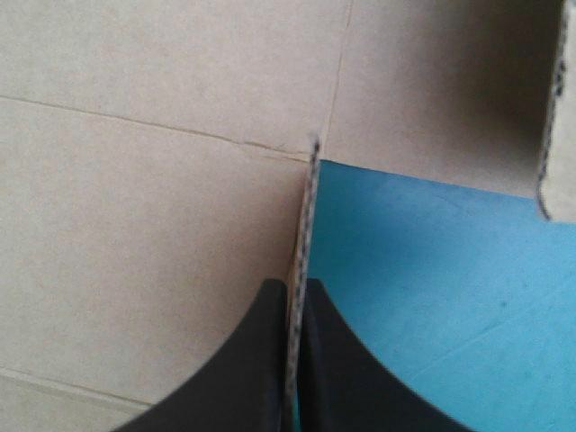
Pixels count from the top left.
What's the distance between pixel (148,72) and pixel (294,18), in centimetres? Digits only. -> 6
Need depth of pixel (148,72) from the camera. Answer in centimetres. Digits only. -> 16
Quick one: depth of pixel (266,118), in centimetres? Digits only. -> 16
Please tell me the depth of pixel (95,137) as seen from the camera. Answer in centimetres. Digits only. -> 17
Compute the depth of pixel (545,343) in camera coordinates. Answer in centimetres. Digits only. -> 16
If I drew a straight line from pixel (104,201) to pixel (545,343), how long would it be, in centimetres? Digits only. -> 17
How much distance separates the camera from pixel (206,293), in centimetres? Digits only. -> 17
